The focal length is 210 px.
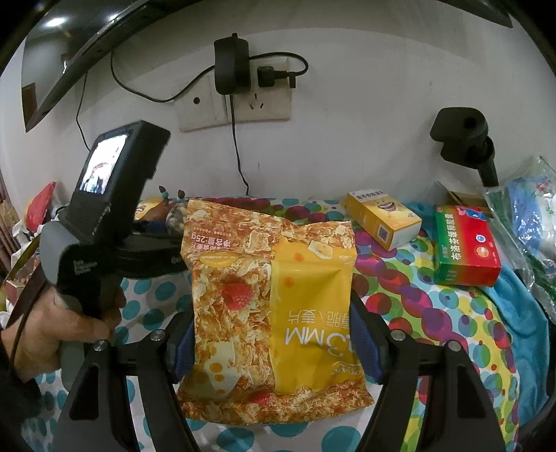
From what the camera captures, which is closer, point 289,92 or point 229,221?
point 229,221

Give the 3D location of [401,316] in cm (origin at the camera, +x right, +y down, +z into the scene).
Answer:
(9.9, 6.7, 15.0)

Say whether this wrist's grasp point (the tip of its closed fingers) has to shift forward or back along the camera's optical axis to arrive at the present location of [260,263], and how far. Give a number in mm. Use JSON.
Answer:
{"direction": "back", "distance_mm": 23}

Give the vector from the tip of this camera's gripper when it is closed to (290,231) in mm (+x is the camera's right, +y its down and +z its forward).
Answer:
(5, -39, 15)

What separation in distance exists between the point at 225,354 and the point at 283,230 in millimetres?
86

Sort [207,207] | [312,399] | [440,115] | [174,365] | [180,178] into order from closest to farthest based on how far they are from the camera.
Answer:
1. [174,365]
2. [312,399]
3. [207,207]
4. [440,115]
5. [180,178]

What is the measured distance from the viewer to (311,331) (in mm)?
100

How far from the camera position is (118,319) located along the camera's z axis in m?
0.125

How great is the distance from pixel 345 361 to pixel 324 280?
4.5cm

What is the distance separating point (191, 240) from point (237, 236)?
0.095 ft

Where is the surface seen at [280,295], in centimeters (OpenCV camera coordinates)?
(0.0, 2.9, 10.3)

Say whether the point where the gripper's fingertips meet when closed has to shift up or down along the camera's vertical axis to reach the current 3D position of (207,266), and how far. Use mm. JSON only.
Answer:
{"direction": "up", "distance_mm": 22}

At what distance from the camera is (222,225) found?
0.133m

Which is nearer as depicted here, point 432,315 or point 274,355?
point 274,355

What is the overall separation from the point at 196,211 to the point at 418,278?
0.203m

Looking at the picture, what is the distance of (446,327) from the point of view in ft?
0.428

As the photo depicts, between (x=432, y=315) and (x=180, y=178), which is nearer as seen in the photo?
(x=432, y=315)

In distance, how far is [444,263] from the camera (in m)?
0.152

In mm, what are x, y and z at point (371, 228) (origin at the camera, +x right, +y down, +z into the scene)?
(102, -8, 229)

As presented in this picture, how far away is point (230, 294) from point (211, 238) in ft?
0.140

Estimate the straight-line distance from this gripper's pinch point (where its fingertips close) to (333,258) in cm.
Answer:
3.8

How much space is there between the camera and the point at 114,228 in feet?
0.311

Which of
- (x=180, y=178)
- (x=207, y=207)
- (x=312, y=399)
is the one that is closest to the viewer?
(x=312, y=399)

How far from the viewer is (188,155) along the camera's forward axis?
30.4 cm

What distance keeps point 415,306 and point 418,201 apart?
19.3 centimetres

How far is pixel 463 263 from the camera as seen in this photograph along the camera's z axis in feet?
0.467

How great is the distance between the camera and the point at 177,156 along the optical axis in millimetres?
308
